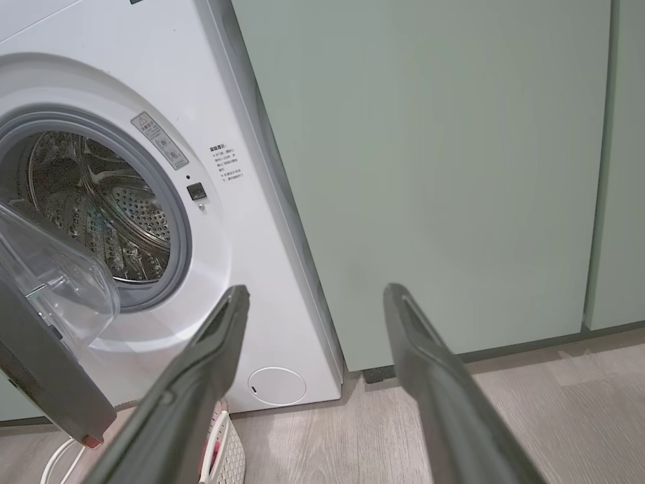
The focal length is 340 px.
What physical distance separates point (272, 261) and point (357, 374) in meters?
0.388

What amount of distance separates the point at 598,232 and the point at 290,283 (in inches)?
18.78

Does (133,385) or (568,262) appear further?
(133,385)

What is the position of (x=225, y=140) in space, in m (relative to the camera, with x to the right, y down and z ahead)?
(-0.127, -0.133, 0.452)

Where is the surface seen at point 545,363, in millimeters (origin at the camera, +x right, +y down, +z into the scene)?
(442, 241, 656)

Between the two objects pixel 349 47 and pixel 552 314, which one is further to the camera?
pixel 552 314

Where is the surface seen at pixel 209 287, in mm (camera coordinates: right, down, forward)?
(-195, 80, 576)

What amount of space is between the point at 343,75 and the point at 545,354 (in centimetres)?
65.4

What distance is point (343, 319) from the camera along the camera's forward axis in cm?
58.9

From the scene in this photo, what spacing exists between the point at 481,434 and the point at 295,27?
45.6 cm

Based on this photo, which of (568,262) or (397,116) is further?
(568,262)

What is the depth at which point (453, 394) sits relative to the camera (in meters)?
0.068

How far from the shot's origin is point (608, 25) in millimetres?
402

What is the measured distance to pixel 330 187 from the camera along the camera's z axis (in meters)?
0.490

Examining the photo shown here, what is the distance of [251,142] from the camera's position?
18.18 inches

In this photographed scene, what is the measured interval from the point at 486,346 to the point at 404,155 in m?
0.388

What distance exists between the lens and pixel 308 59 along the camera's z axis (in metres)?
0.424

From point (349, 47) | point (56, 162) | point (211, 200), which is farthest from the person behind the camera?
point (56, 162)

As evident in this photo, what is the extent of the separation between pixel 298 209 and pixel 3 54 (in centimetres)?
42.7

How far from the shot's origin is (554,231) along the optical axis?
513 mm

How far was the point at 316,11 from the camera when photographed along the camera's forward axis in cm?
40.3

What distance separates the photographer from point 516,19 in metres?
0.404

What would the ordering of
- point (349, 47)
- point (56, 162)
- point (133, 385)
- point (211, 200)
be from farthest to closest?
point (133, 385) → point (56, 162) → point (211, 200) → point (349, 47)
